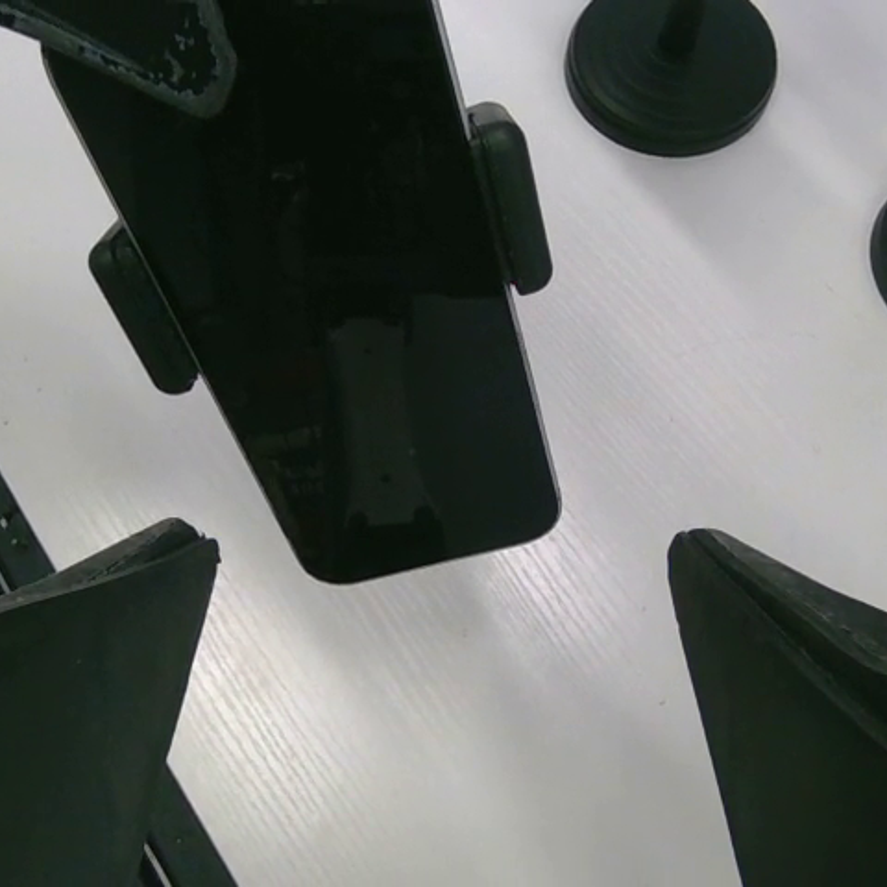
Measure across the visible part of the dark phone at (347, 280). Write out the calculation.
Real size ≈ 6.8 cm
Edge pixels: (178, 326), (497, 240)
Size in pixels = sqrt((497 - 178)^2 + (326 - 240)^2) = 330 px
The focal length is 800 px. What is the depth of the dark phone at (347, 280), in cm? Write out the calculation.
Depth = focal length * real size / size in pixels = 800 * 6.8 / 330 = 16.5 cm
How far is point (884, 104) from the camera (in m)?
0.427
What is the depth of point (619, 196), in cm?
41.5
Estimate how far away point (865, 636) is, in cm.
9.0
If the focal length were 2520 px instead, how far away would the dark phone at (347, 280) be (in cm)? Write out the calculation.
Depth = focal length * real size / size in pixels = 2520 * 6.8 / 330 = 51.9 cm
